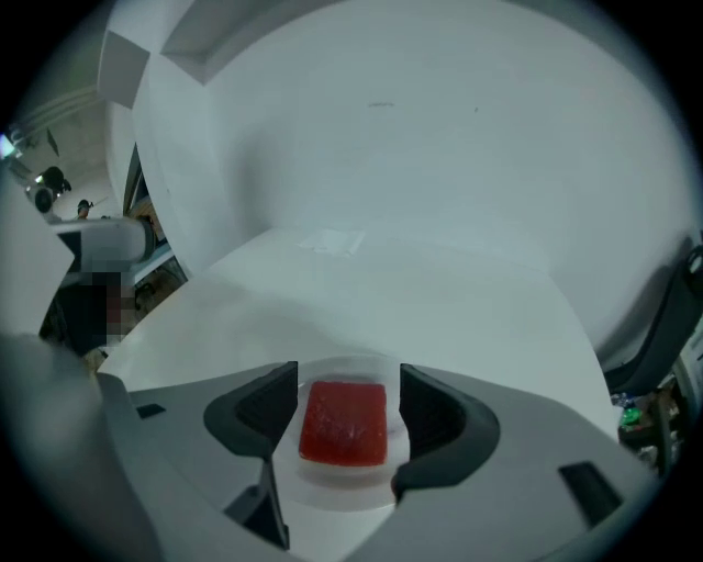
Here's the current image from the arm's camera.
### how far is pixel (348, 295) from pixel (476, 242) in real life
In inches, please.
about 12 inches

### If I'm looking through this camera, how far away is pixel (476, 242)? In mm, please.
about 301 millimetres

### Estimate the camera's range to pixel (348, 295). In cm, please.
about 25 centimetres

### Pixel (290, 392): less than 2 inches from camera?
no

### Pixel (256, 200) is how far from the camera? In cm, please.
about 45 centimetres

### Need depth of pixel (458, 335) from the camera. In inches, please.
about 7 inches

